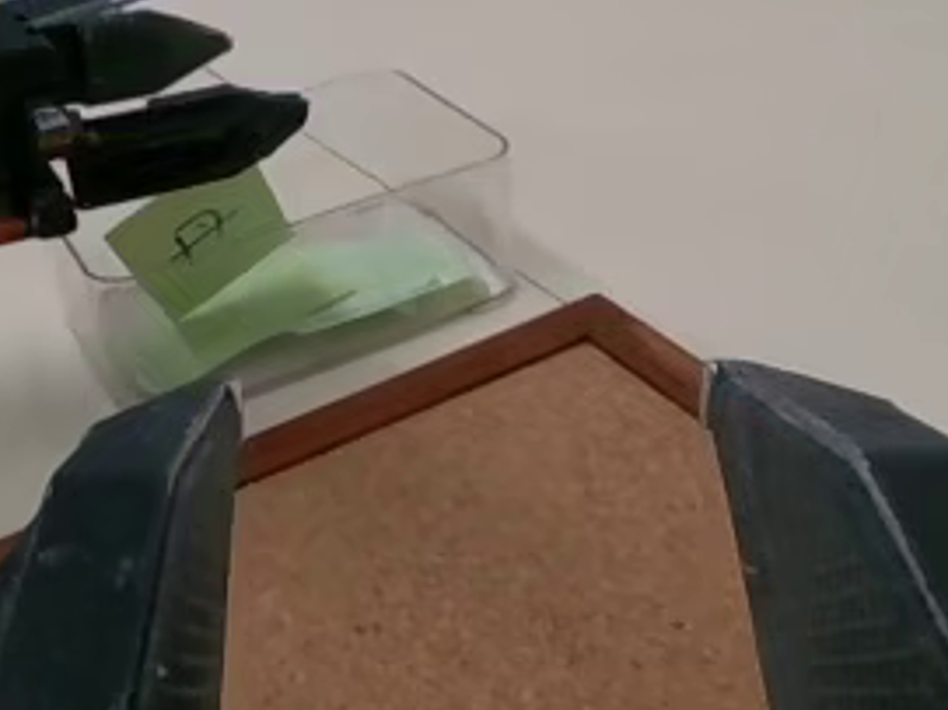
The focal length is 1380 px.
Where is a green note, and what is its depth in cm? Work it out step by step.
Position in the image: (194, 239)
Endpoints: (136, 279), (270, 190)
Size in pixels = √((270 − 136)² + (279 − 190)²) = 161 px
True size ≈ 5.1 cm
Distance = focal length × true size ÷ size in pixels = 1380 × 5.1 ÷ 161 = 43.7 cm
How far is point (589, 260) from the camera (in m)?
0.489
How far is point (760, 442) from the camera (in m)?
0.091
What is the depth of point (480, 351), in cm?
42.4
